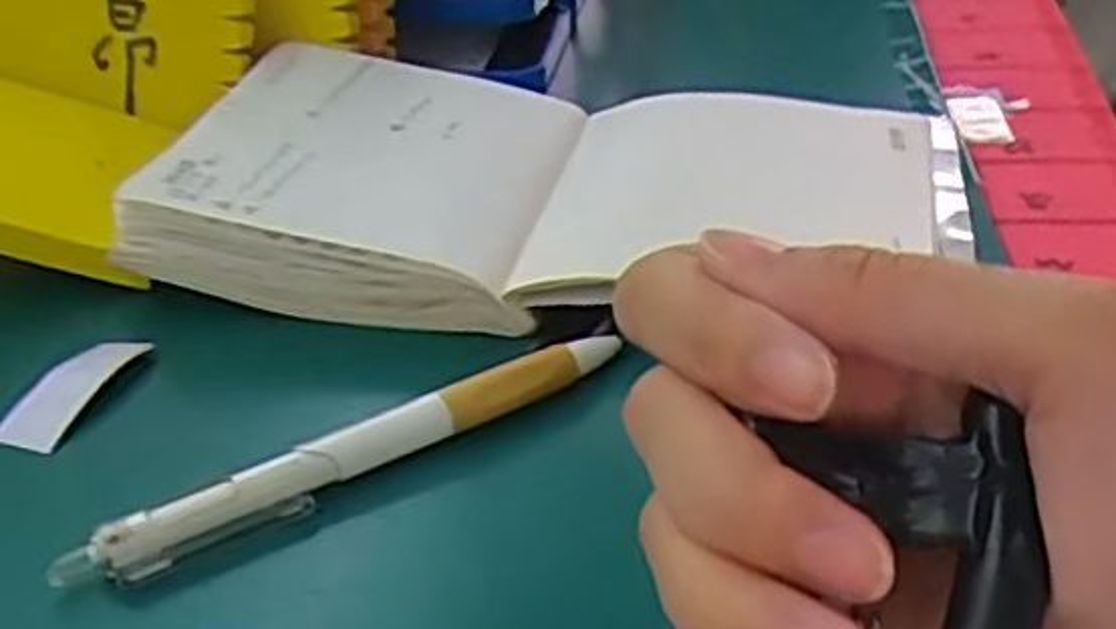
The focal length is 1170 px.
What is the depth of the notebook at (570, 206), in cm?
37.0
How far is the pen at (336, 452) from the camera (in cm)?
27.9
